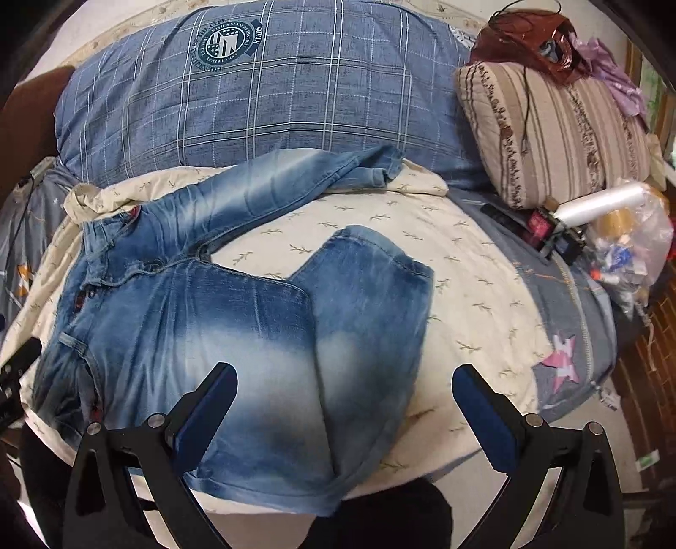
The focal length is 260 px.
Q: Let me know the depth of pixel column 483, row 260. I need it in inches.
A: 12.3 inches.
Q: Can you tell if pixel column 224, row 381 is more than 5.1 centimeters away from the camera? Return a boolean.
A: True
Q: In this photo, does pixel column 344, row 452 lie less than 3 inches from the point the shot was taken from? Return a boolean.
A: False
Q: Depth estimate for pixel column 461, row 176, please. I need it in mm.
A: 524 millimeters.
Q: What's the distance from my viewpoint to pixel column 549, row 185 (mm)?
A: 363 millimeters.
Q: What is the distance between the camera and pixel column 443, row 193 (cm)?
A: 41.4 centimeters.
